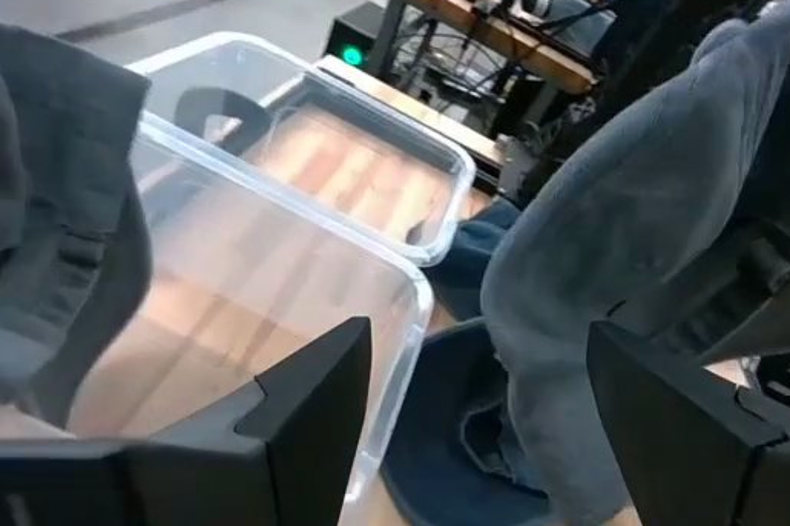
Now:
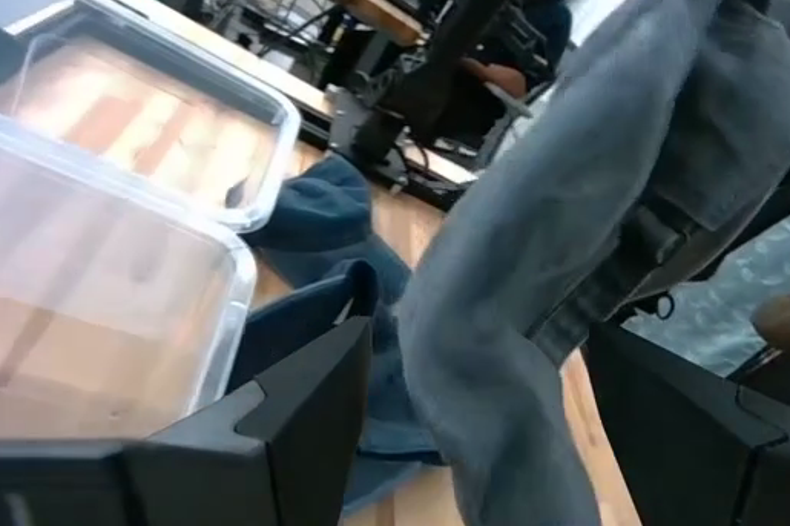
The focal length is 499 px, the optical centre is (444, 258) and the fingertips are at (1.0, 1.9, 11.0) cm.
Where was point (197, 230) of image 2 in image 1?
[386, 261]
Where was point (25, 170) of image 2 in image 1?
[264, 207]
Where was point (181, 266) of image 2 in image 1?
[371, 292]
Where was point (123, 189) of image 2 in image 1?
[330, 223]
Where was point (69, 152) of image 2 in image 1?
[293, 193]
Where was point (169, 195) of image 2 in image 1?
[364, 230]
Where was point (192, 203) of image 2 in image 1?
[382, 238]
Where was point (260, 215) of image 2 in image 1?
[437, 252]
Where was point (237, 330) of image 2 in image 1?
[415, 349]
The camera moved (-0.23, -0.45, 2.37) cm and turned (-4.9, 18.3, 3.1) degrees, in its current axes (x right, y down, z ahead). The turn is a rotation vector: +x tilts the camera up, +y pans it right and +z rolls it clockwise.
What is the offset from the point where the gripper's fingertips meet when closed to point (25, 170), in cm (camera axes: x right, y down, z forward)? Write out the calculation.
Match in image 1: (264, 207)
Lens distortion: small, but the shift is too small to rely on once the turn is undone
Depth ≈ 24.4 cm
Right of the camera ≈ -20.9 cm
Down from the camera ≈ -4.4 cm
Offset = (right, down, depth) - fingertips = (-20.9, -4.4, 24.4) - (1.0, 1.9, 11.0) = (-21.9, -6.3, 13.4) cm
Would the fingertips close on that exact spot? no
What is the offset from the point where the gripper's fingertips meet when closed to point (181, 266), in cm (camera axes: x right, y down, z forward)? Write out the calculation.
Match in image 1: (371, 292)
Lens distortion: small, but the shift is too small to rely on once the turn is undone
Depth ≈ 28.7 cm
Right of the camera ≈ -15.3 cm
Down from the camera ≈ 0.4 cm
Offset = (right, down, depth) - fingertips = (-15.3, 0.4, 28.7) - (1.0, 1.9, 11.0) = (-16.3, -1.5, 17.7) cm
Would the fingertips close on that exact spot? no
